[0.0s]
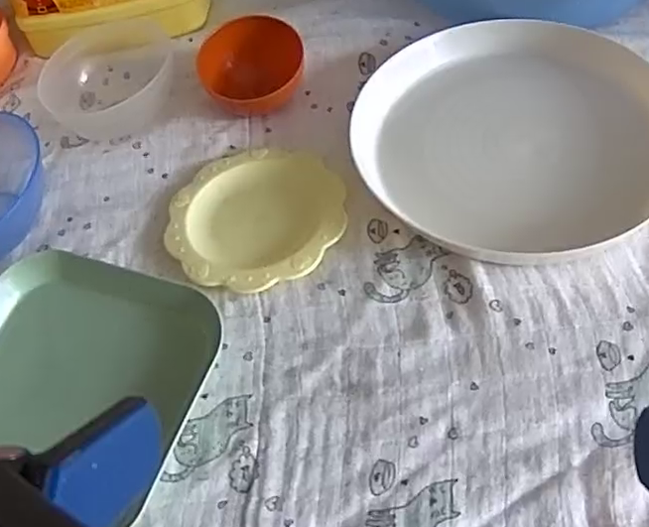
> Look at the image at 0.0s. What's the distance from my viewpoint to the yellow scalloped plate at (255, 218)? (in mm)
Around 394 mm.
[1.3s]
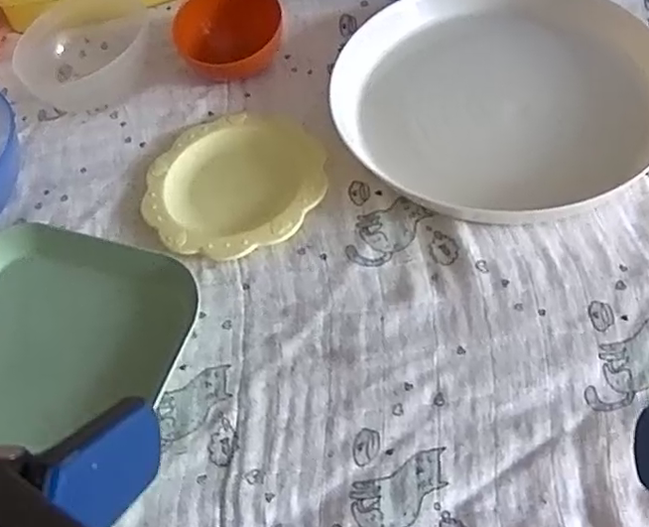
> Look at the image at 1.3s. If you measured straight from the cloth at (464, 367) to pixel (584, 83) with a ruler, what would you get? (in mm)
Straight line: 187 mm.
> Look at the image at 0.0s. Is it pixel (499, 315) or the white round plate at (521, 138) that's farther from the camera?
Looks like the white round plate at (521, 138).
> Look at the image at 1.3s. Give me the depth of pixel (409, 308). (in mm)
I'd say 320 mm.
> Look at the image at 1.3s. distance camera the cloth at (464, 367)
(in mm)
Its depth is about 297 mm.
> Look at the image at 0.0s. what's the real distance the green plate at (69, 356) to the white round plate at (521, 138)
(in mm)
My estimate is 270 mm.
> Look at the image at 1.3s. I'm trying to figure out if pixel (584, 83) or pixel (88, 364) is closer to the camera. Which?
Pixel (88, 364) is closer to the camera.
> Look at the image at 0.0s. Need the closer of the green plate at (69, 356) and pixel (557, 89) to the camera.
The green plate at (69, 356) is closest.
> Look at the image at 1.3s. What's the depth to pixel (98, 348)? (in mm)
It's about 332 mm away.
